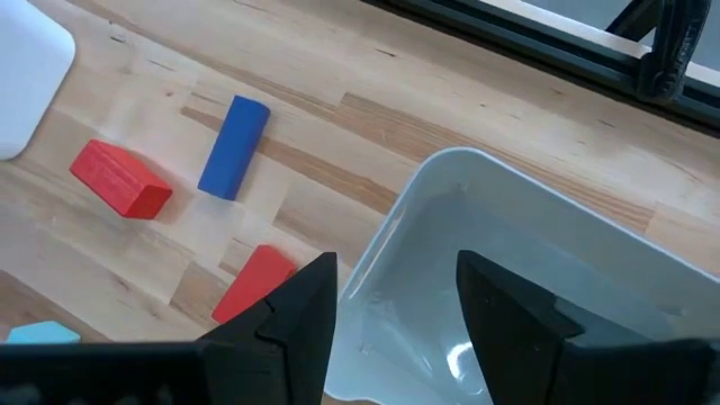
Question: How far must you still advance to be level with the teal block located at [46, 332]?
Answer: about 118 millimeters

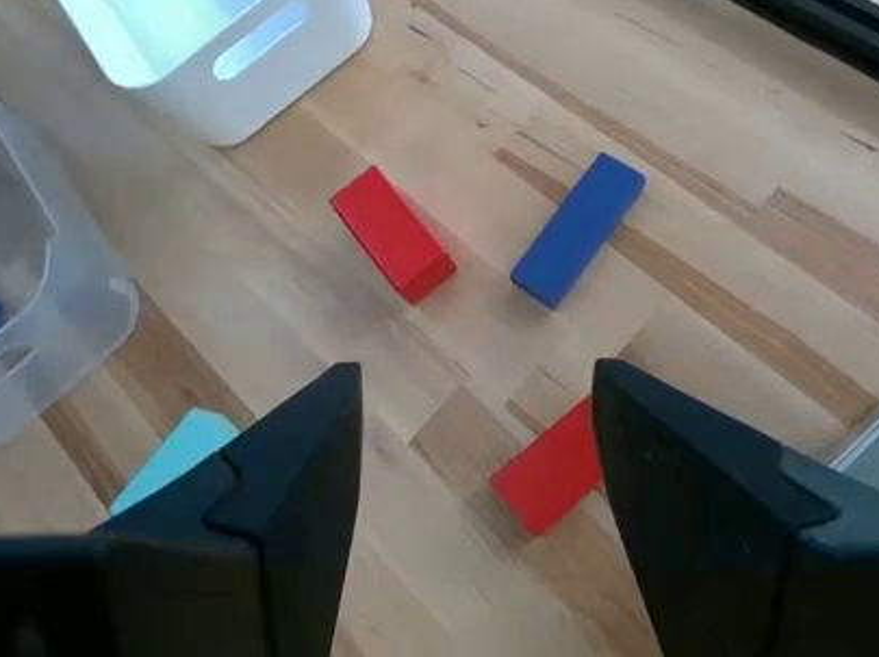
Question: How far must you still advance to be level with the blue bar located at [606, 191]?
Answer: about 227 millimeters

